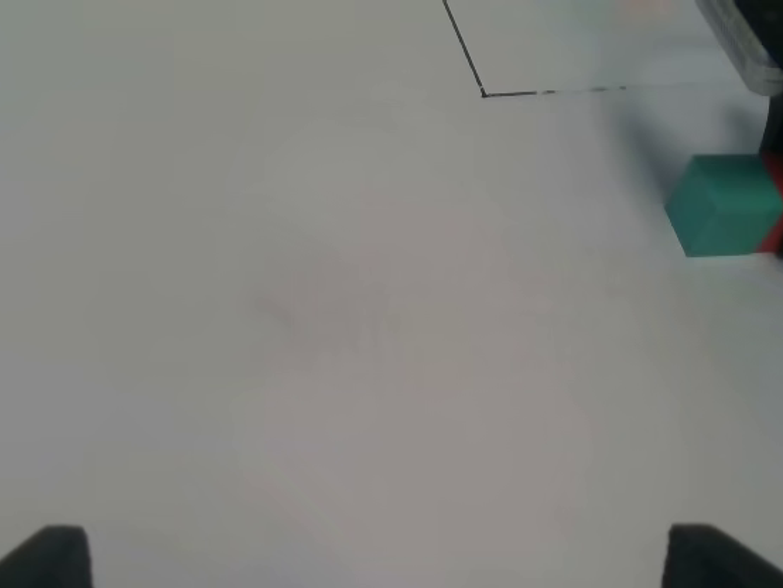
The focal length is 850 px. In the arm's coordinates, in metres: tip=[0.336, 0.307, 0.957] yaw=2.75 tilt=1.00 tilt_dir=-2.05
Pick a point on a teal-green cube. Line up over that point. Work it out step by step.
Teal-green cube: pixel (727, 204)
Spot straight below the gripper: below the picture
Gap right in the picture ≈ 0.217 m
Gap up in the picture ≈ 0.267 m
Picture right, in the arm's axes = (cos(yaw), sin(yaw)) = (cos(2.75), sin(2.75)) = (-0.924, 0.382)
Picture up, in the arm's axes = (-sin(yaw), cos(yaw)) = (-0.382, -0.924)
Move = gap right * picture right + gap up * picture up = 0.217 * (-0.924, 0.382) + 0.267 * (-0.382, -0.924) = (-0.303, -0.164) m
New position = tip + move = (0.336, 0.307) + (-0.303, -0.164) = (0.033, 0.143) m
Distance to move = sqrt((-0.303)^2 + (-0.164)^2) = 0.345 m
Already lined up (within 0.02 m)? 0.345 >= 0.02, so no
